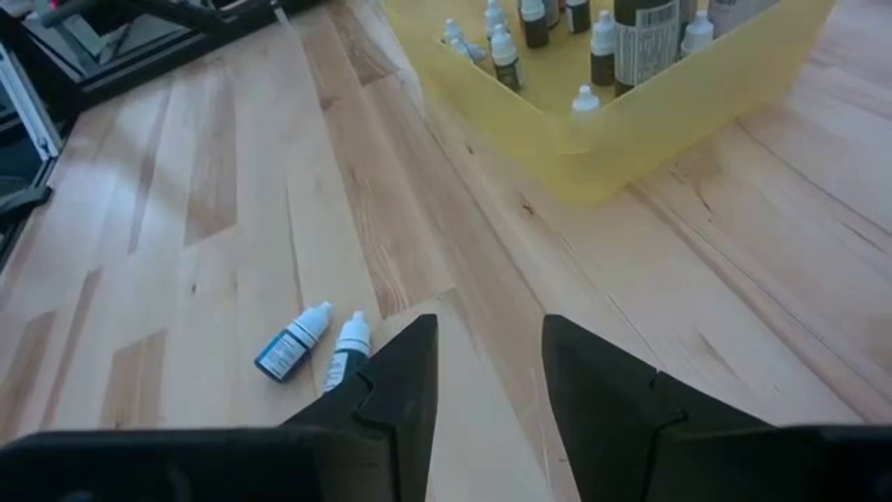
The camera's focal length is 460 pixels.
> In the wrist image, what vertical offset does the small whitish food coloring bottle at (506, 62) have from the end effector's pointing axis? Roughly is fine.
7 cm up.
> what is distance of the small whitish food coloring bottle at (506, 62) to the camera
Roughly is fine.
About 33 cm.
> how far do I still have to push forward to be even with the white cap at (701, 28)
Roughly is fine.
I'd say 19 cm.
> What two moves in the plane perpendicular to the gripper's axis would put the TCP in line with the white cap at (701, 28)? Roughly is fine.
The gripper should go 13 cm right and 9 cm up.
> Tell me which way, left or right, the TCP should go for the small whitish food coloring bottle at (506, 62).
Right, that's it.
